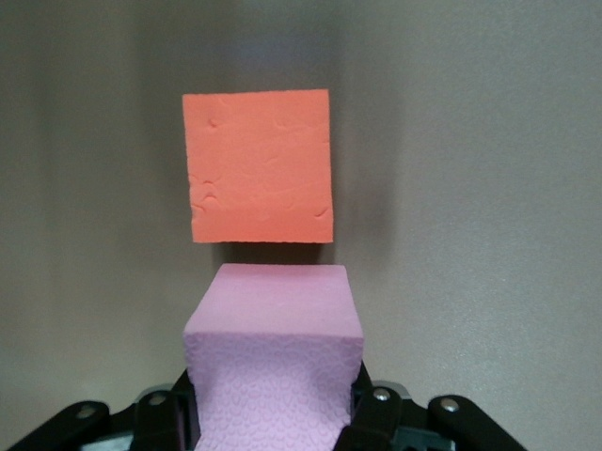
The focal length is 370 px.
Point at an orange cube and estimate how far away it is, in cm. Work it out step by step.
Position in the image: (258, 146)
Endpoints: (255, 92), (261, 241)
Apparent size = sqrt((261 - 255)**2 + (241 - 92)**2) = 149 px
Physical size ~ 6.2 cm
Distance from the camera = focal length * physical size / apparent size = 370 * 6.2 / 149 = 15.4 cm
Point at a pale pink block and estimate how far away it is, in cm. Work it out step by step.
Position in the image: (275, 338)
Endpoints: (186, 357), (360, 357)
Apparent size = 360 - 186 = 174 px
Physical size ~ 5.9 cm
Distance from the camera = focal length * physical size / apparent size = 370 * 5.9 / 174 = 12.5 cm
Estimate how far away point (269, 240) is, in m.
0.158
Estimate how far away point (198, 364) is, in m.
0.123
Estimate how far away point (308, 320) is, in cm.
12.8
